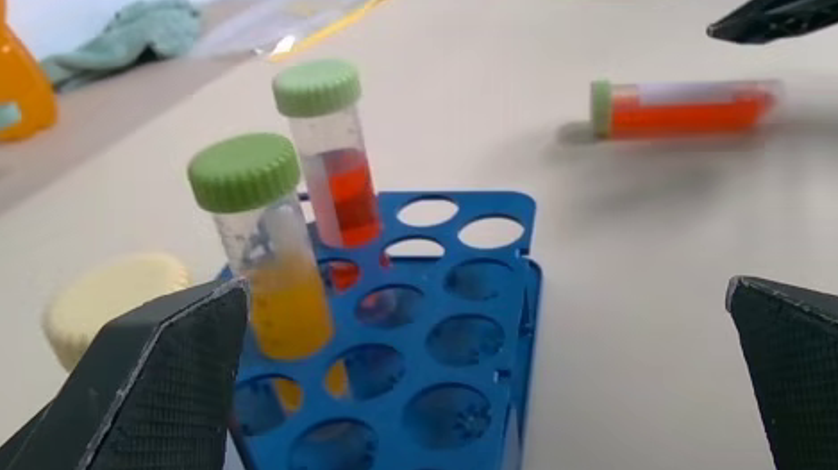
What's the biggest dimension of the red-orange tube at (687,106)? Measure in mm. It's 107 mm long.
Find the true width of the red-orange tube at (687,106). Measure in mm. Close to 33 mm.
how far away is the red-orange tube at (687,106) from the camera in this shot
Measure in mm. Roughly 426 mm from the viewpoint.
